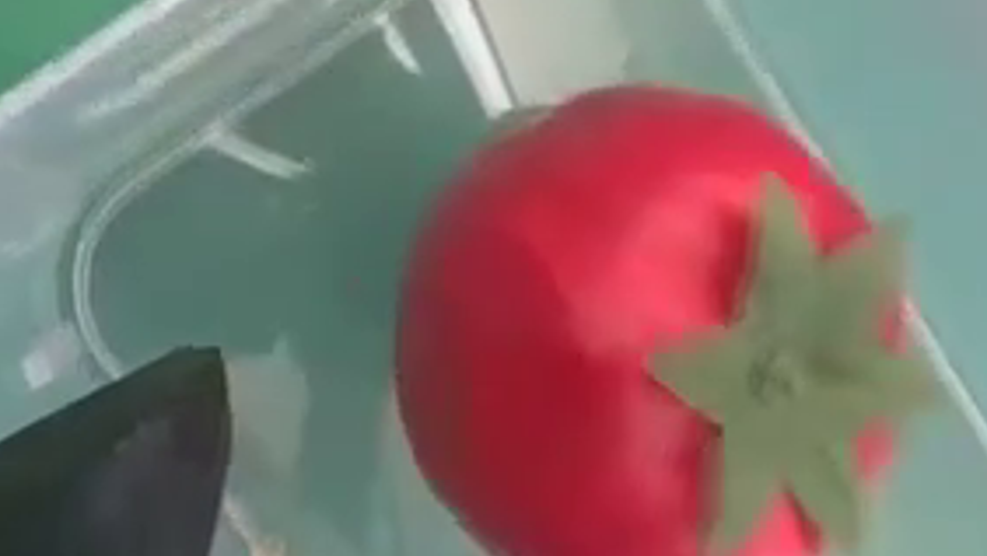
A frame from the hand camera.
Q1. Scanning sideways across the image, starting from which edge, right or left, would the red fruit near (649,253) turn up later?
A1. Left.

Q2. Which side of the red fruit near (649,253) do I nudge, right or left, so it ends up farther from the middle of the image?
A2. Left.

